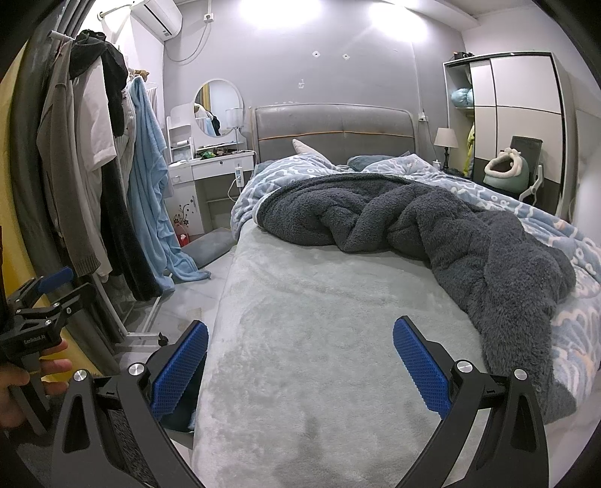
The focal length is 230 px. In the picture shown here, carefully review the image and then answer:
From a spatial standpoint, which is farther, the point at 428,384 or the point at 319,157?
the point at 319,157

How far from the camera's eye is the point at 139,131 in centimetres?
78.6

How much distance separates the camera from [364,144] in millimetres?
1771

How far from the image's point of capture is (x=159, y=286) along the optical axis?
68.7 centimetres

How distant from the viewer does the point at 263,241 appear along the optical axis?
648 mm

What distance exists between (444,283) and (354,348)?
227mm

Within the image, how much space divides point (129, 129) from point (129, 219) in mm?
538

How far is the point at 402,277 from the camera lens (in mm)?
423

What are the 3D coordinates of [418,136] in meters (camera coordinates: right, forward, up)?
(1.210, 1.904, 1.194)

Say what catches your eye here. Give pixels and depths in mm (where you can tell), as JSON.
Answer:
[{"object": "light blue towel", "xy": [150, 187], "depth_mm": 949}, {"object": "blue patterned quilt", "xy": [563, 330]}, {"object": "dark grey fleece blanket", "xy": [432, 232], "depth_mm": 390}]

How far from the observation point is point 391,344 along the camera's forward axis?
0.282 meters

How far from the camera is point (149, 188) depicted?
3.115ft

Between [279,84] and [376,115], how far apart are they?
2.949 feet

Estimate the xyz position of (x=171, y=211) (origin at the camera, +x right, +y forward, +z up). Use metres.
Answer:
(-1.027, 1.614, 0.335)

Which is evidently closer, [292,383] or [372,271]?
[292,383]

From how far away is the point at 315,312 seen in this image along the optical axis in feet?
1.175

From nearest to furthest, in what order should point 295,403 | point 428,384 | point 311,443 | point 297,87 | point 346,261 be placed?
point 428,384 → point 311,443 → point 295,403 → point 346,261 → point 297,87

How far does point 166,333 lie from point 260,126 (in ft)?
5.250
